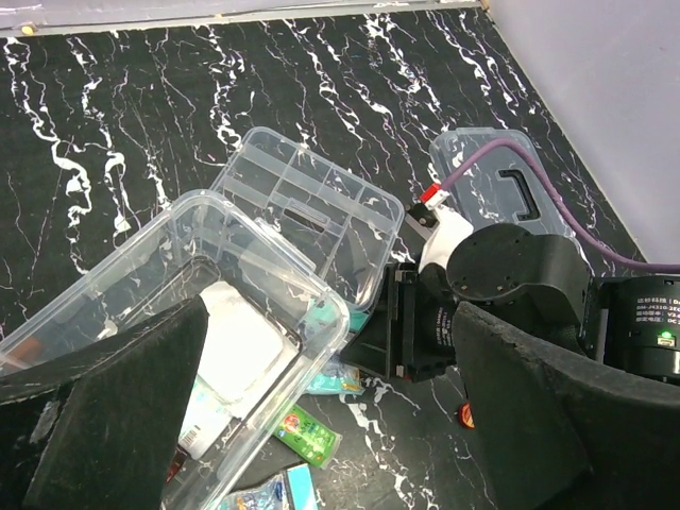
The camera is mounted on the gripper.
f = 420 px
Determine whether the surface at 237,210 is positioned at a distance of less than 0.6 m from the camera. yes
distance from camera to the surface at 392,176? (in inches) 21.3 in
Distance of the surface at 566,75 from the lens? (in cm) 70.4 cm
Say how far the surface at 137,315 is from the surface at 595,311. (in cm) 37.1 cm
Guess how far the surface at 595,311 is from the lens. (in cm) 26.2 cm
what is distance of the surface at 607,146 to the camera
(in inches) 26.7 in
